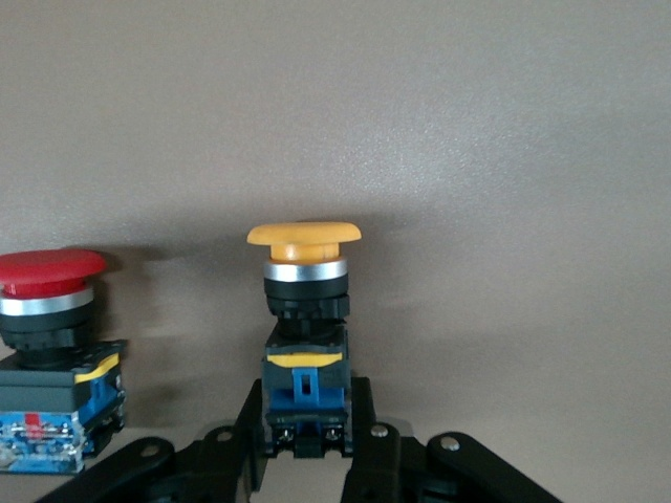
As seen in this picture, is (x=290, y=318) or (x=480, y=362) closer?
(x=290, y=318)

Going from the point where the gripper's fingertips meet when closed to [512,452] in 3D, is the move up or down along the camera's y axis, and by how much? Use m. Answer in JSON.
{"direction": "down", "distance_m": 0.024}

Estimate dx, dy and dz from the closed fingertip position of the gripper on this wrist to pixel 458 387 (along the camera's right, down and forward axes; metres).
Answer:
(0.061, -0.004, 0.003)

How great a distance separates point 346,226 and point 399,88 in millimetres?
62

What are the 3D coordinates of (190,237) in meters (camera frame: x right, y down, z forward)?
(-0.059, -0.006, 0.162)

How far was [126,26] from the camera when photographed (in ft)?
0.502

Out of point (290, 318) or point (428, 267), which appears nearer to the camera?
point (290, 318)

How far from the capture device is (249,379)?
169 mm

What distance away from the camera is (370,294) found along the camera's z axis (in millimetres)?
164

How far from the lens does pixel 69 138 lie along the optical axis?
158mm

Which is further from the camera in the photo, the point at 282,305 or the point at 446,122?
the point at 446,122

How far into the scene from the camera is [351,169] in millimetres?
158

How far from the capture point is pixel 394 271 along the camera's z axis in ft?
0.532

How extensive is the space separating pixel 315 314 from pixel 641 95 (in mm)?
147

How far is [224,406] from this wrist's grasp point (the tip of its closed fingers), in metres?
0.038

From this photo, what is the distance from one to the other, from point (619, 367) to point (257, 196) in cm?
16.2

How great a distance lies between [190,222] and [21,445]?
0.328 feet

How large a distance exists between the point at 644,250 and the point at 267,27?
17.0cm

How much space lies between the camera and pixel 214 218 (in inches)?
6.34

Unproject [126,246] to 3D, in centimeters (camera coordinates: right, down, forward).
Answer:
(-8.6, -0.3, 16.3)

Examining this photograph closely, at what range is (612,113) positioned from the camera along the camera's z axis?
0.503ft

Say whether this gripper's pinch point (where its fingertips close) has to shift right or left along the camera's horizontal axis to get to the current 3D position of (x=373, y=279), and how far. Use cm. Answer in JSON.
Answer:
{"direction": "right", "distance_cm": 2.5}

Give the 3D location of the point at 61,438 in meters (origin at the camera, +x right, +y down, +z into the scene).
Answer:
(-0.100, 0.067, 0.145)

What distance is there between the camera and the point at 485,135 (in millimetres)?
155

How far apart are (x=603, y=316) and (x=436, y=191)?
8.5 cm
